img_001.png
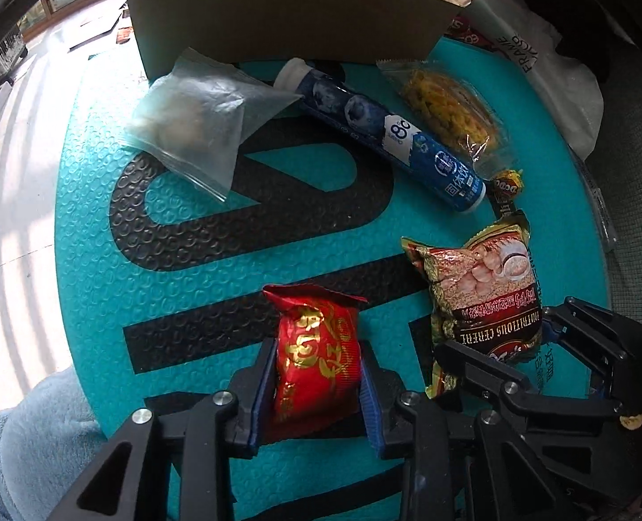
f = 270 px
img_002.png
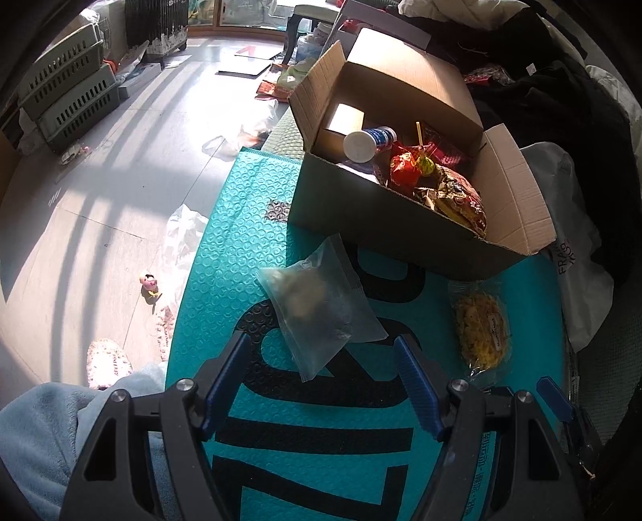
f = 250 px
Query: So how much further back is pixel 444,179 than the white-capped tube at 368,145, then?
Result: Along the optical axis, pixel 444,179 is offset behind the white-capped tube at 368,145 by 0.065 meters.
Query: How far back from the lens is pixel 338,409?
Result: From the viewpoint of this photo, pixel 338,409 is 0.178 meters away.
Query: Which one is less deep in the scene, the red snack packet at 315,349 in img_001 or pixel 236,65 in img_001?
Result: Between the red snack packet at 315,349 in img_001 and pixel 236,65 in img_001, the one more in the foreground is the red snack packet at 315,349 in img_001.
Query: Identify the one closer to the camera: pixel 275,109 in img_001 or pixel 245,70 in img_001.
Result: Checking pixel 275,109 in img_001 against pixel 245,70 in img_001, the one with less depth is pixel 275,109 in img_001.
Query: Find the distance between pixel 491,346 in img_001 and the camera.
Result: Looking through the camera, pixel 491,346 in img_001 is about 0.114 meters away.
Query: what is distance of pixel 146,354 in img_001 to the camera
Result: The camera sees pixel 146,354 in img_001 at a depth of 0.109 meters.
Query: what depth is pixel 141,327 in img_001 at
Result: The estimated depth of pixel 141,327 in img_001 from the camera is 0.111 meters.
